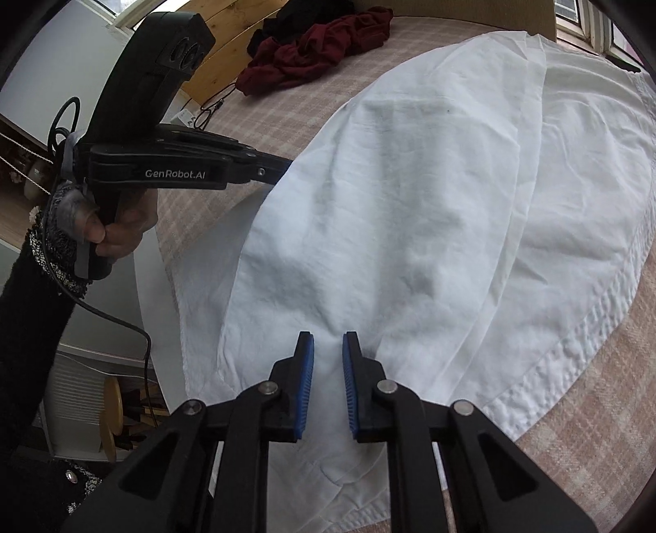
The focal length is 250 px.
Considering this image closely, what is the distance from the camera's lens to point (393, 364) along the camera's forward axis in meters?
0.107

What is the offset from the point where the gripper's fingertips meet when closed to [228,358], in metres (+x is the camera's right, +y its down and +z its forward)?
(-0.066, 0.018, 0.018)

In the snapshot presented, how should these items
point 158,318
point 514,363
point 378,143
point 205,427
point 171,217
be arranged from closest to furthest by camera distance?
point 205,427, point 514,363, point 378,143, point 158,318, point 171,217

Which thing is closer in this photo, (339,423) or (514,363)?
(514,363)

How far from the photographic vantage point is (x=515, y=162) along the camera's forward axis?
106 millimetres

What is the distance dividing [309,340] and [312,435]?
0.190 feet

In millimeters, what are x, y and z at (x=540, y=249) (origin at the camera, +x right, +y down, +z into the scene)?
(111, -13, 98)

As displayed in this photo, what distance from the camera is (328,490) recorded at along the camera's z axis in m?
0.100

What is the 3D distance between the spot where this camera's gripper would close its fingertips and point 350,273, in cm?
3.8

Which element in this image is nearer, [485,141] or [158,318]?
[485,141]

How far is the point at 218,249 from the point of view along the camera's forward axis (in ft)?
0.674

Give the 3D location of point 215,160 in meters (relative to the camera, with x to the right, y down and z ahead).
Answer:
(-0.065, -0.065, 0.123)

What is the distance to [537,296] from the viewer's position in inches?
3.73

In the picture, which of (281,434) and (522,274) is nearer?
(281,434)

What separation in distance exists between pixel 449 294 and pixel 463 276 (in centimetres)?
1.1

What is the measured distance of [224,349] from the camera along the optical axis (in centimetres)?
15.0

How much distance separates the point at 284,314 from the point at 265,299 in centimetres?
1.6

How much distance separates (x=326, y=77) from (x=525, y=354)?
34.1cm

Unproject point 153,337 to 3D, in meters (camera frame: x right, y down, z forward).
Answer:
(-0.195, 0.070, 0.223)

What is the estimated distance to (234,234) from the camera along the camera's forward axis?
0.202m

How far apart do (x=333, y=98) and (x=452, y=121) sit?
16.0 centimetres

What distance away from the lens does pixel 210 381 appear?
0.497 ft

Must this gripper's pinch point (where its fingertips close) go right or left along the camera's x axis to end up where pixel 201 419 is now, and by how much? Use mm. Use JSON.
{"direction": "left", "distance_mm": 41}

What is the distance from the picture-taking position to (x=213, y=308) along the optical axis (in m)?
0.182

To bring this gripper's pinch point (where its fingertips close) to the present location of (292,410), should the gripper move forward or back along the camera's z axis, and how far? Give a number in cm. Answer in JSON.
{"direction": "back", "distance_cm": 5.7}

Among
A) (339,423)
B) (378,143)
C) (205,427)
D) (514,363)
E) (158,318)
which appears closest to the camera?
(205,427)

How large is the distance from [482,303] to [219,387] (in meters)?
0.164
